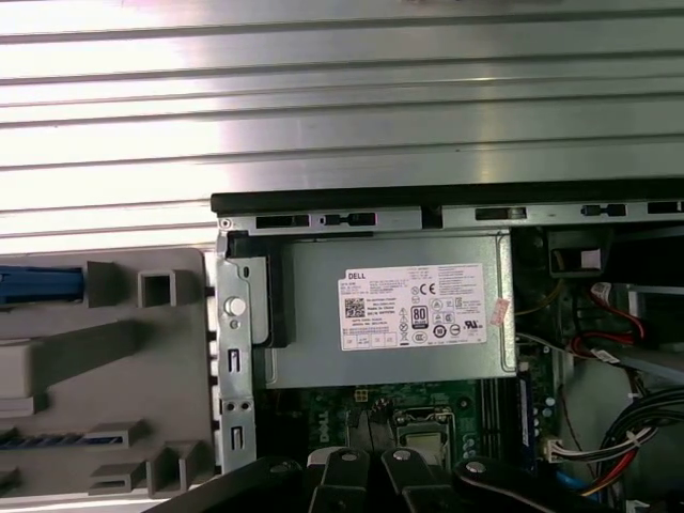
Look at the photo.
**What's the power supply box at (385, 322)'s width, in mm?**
roughly 77 mm

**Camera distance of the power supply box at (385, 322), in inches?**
8.7 in from the camera.

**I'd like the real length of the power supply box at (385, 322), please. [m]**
0.115 m end to end.

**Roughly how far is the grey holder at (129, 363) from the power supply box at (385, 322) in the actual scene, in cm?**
Close to 26.0 cm.

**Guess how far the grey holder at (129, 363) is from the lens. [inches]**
I'd estimate 14.4 in.

